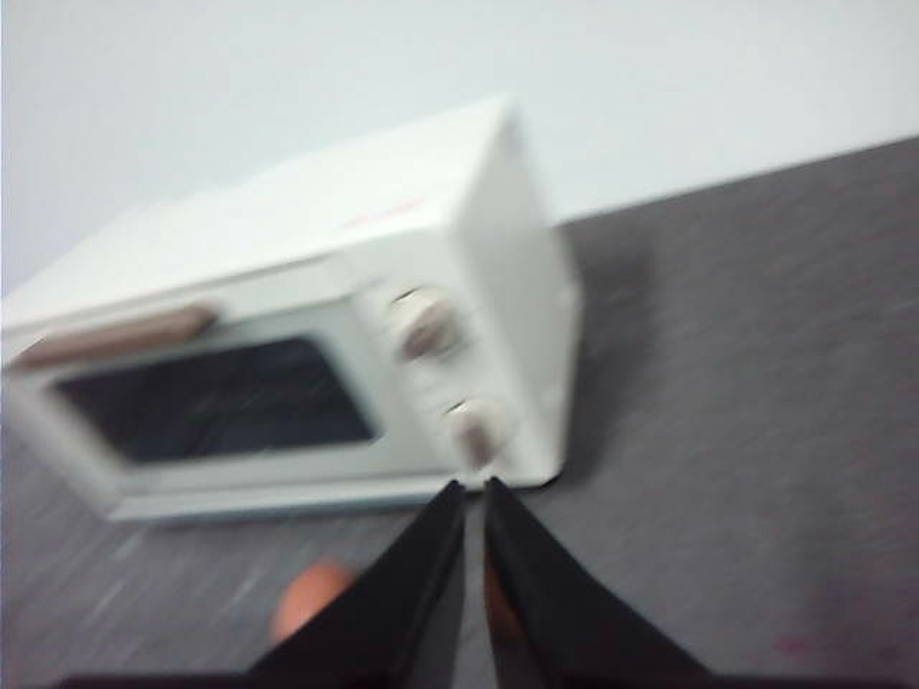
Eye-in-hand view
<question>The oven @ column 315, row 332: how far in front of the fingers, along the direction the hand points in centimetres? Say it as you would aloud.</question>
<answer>twenty-three centimetres</answer>
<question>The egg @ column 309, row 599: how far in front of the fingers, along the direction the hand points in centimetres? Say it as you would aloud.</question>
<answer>eighteen centimetres</answer>
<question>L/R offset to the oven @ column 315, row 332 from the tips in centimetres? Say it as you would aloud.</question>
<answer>left nine centimetres</answer>
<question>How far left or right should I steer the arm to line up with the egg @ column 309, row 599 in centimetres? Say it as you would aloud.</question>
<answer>left nine centimetres</answer>
